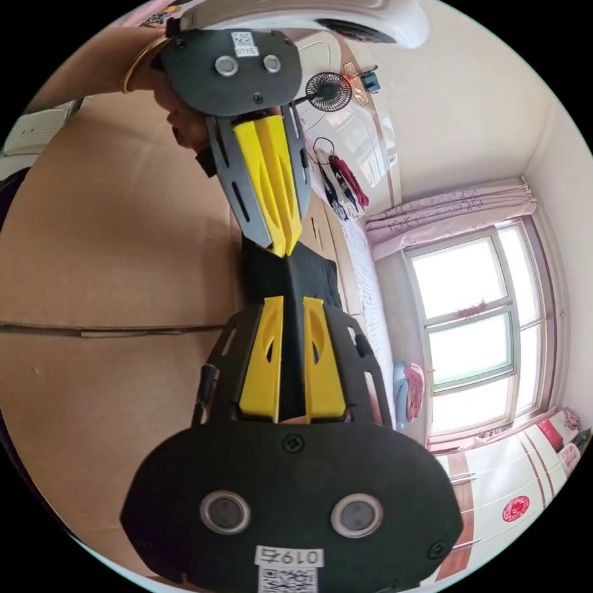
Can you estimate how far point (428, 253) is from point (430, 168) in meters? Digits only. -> 1.07
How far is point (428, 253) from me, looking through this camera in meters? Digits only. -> 2.03
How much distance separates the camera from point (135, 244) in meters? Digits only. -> 0.12
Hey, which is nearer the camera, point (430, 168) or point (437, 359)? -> point (430, 168)
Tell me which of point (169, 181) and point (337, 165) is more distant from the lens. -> point (337, 165)
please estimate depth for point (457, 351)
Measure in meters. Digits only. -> 1.75
